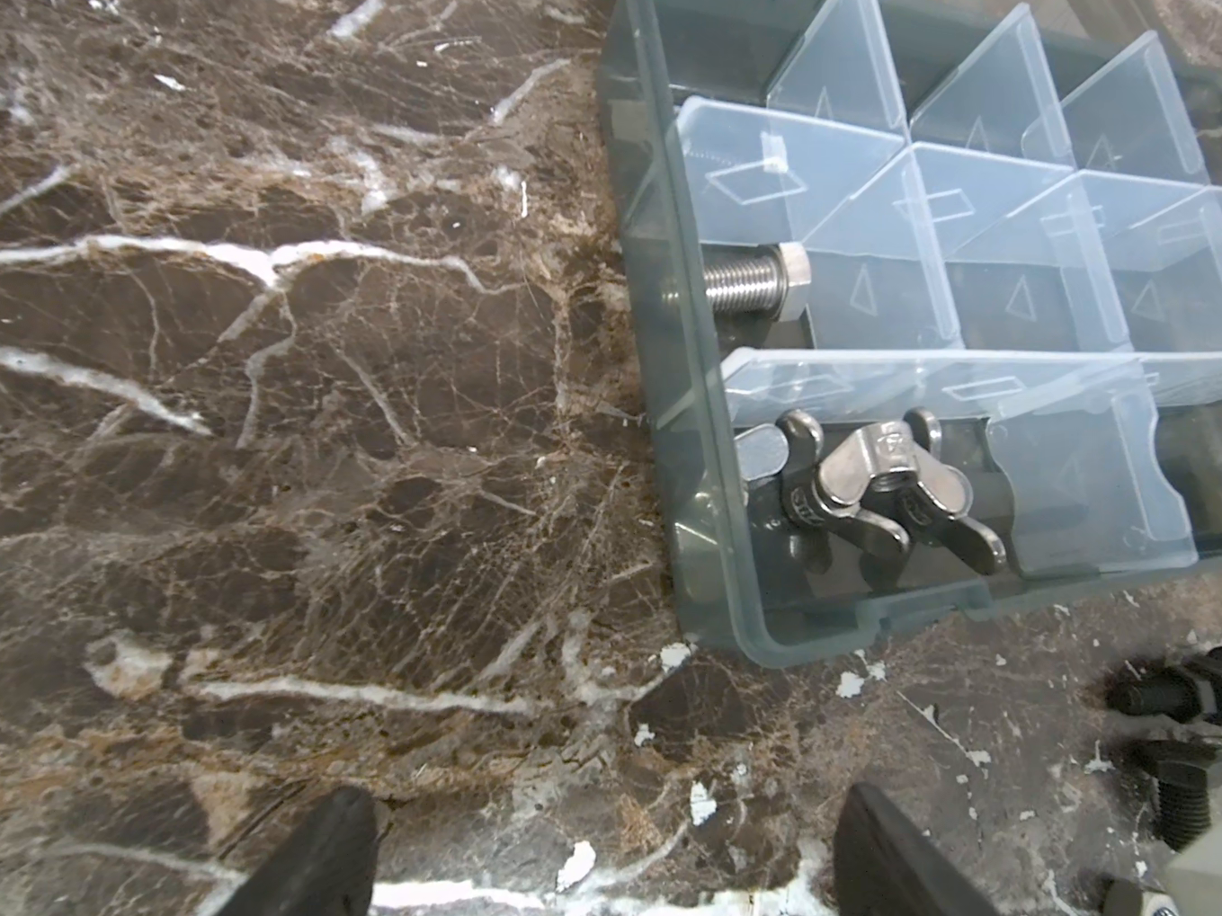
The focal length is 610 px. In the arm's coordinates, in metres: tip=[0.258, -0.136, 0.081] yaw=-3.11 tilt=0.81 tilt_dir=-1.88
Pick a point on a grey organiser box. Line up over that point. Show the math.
Grey organiser box: at (1147, 565)
Spot straight below the gripper: (513, 756)
Offset right in the picture ≈ 0.188 m
Offset up in the picture ≈ 0.049 m
Picture right, in the arm's axes = (cos(yaw), sin(yaw)) = (cos(-3.11), sin(-3.11)) = (-1.000, -0.032)
Picture up, in the arm's axes = (-sin(yaw), cos(yaw)) = (0.032, -1.000)
Move = offset right × picture right + offset up × picture up = 0.188 × (-1.000, -0.032) + 0.049 × (0.032, -1.000) = (-0.186, -0.055) m
Goal = tip + move = (0.258, -0.136) + (-0.186, -0.055) = (0.072, -0.191) m
Distance to move = √((-0.186)² + (-0.055)²) = 0.194 m
Lined up to begin with (within 0.02 m)? 0.194 ≥ 0.02, so no
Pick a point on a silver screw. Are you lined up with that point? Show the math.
Silver screw: at (753, 283)
Spot straight below the gripper: (513, 756)
Offset right in the picture ≈ 0.069 m
Offset up in the picture ≈ 0.133 m
Picture right, in the arm's axes = (cos(yaw), sin(yaw)) = (cos(-3.11), sin(-3.11)) = (-1.000, -0.032)
Picture up, in the arm's axes = (-sin(yaw), cos(yaw)) = (0.032, -1.000)
Move = offset right × picture right + offset up × picture up = 0.069 × (-1.000, -0.032) + 0.133 × (0.032, -1.000) = (-0.065, -0.135) m
Goal = tip + move = (0.258, -0.136) + (-0.065, -0.135) = (0.193, -0.271) m
Distance to move = √((-0.065)² + (-0.135)²) = 0.150 m
Lined up (within 0.02 m)? 0.150 ≥ 0.02, so no
